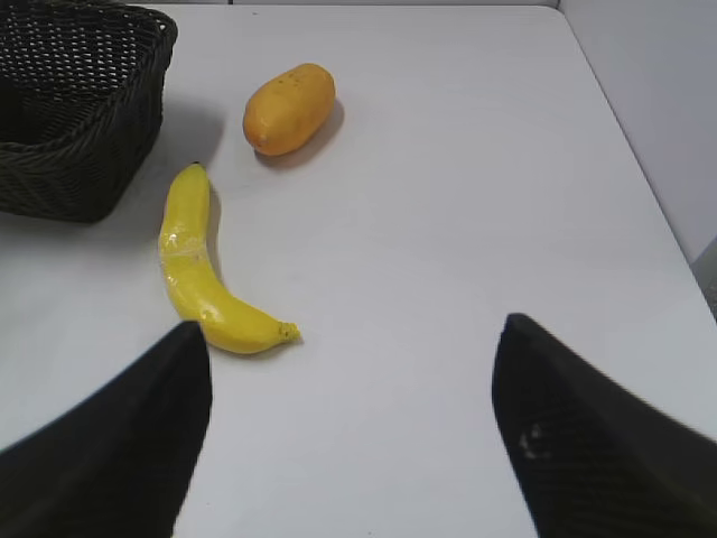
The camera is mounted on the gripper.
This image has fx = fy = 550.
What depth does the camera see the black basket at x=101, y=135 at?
34.2 centimetres.
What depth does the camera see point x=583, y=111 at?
48.4 centimetres.
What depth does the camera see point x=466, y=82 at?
51.2 centimetres.
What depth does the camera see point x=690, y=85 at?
38.3 centimetres.
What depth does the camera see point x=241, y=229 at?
40.1 centimetres.
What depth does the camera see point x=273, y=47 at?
55.3 centimetres.
